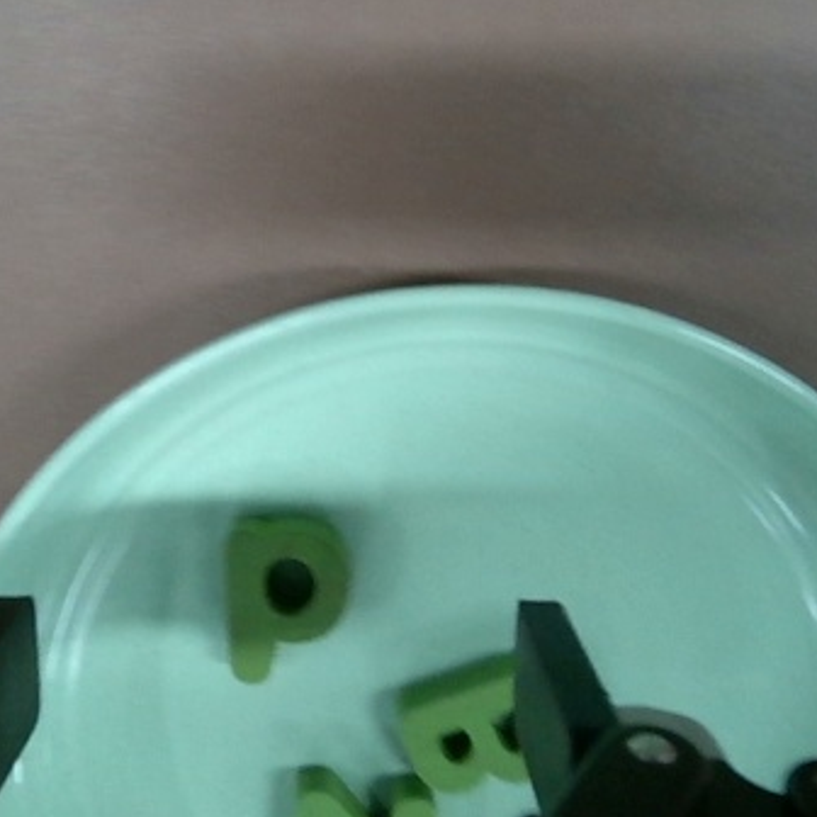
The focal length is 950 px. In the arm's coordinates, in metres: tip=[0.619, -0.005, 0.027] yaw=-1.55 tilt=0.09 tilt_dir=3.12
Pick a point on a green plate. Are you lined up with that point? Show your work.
Green plate: pixel (506, 443)
Going straight down, the gripper lands at: (280, 611)
Gap right in the image ≈ 0.045 m
Gap up in the image ≈ 0.031 m
Image right, in the arm's axes = (cos(yaw), sin(yaw)) = (cos(-1.55), sin(-1.55)) = (0.021, -1.000)
Image up, in the arm's axes = (-sin(yaw), cos(yaw)) = (1.000, 0.021)
Move = gap right × image right + gap up × image up = 0.045 × (0.021, -1.000) + 0.031 × (1.000, 0.021) = (0.032, -0.044) m
Target = tip + move = (0.619, -0.005) + (0.032, -0.044) = (0.651, -0.049) m
Distance to move = √(0.032² + (-0.044)²) = 0.054 m
Lined up (within 0.02 m)? 0.054 ≥ 0.02, so no
